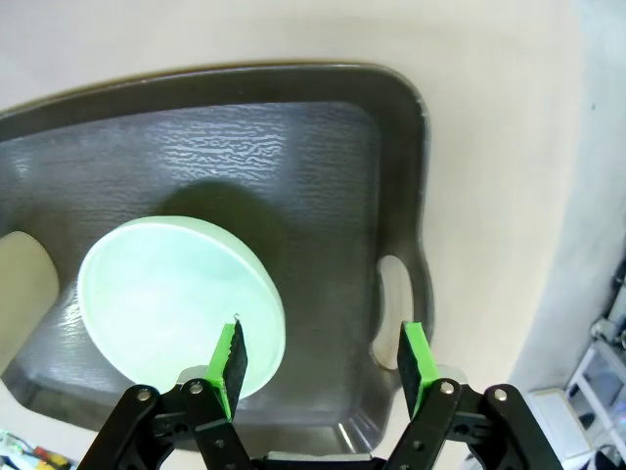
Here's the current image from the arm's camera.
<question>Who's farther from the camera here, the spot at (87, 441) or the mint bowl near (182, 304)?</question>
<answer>The spot at (87, 441).</answer>
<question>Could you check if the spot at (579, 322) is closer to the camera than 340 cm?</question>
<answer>Yes.</answer>
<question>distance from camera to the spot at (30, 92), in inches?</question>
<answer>6.3 in.</answer>
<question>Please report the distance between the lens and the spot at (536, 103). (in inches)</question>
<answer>6.7 in.</answer>
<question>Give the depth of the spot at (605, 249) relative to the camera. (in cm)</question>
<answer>123.0 cm.</answer>
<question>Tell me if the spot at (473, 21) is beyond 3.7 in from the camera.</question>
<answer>Yes.</answer>
